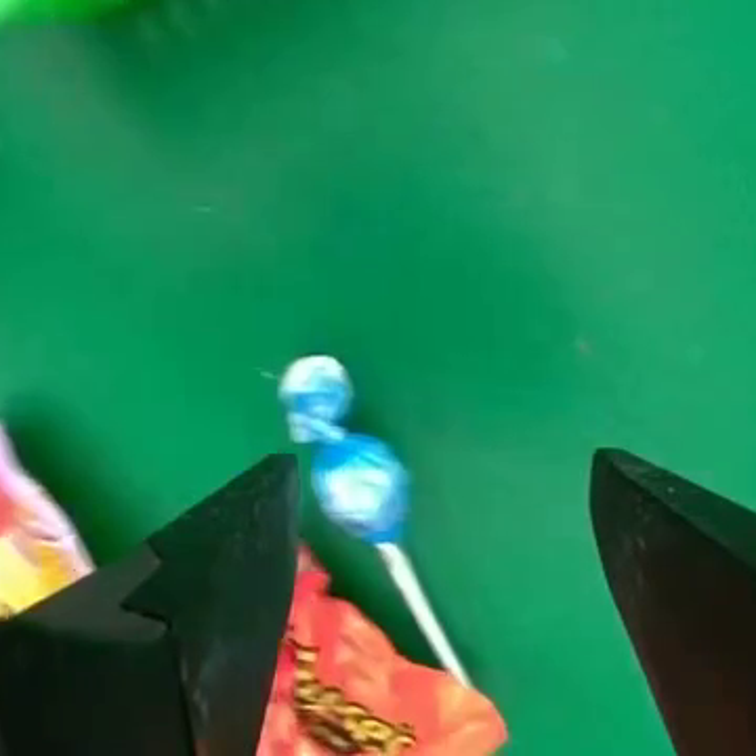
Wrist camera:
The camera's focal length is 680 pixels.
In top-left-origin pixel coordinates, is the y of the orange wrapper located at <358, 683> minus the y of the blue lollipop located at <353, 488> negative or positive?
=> positive
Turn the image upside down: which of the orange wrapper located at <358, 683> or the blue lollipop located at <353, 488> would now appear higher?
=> the orange wrapper
